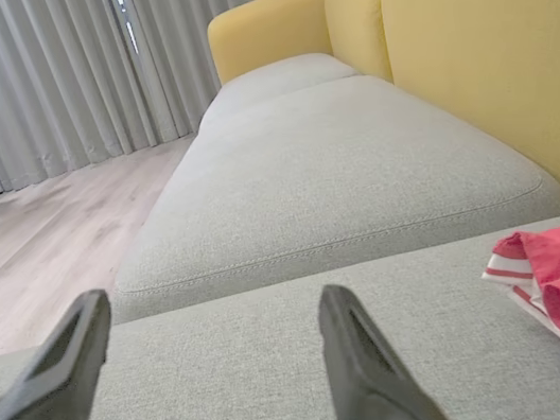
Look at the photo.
Is it point [39, 42] or point [397, 190] that's farther from the camera? Answer in a sentence.
Point [39, 42] is the farther one.
How much distance separates the camera from point [118, 124]? Answer in a sentence.
Its depth is about 3.68 m.
Figure out whether point [52, 199] or point [431, 309] is nearer the camera. Answer in a sentence.
Point [431, 309] is closer to the camera.
dist point [39, 42] to point [118, 124]? Tell me briefly.
0.75 m or so.
What depth does the camera see point [530, 325] at? Tell me briefly.
About 0.30 m from the camera.
Point [343, 25] is less than 4.8 m from camera, true? (yes/no)
yes
